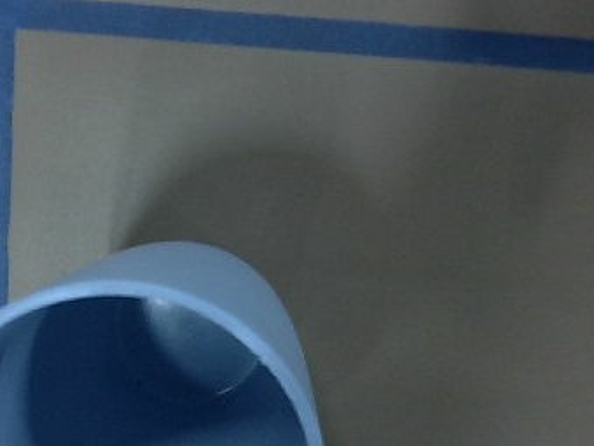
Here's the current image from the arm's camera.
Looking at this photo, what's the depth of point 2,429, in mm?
180

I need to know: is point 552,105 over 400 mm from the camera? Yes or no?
No.

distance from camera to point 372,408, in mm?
256

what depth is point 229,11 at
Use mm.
239

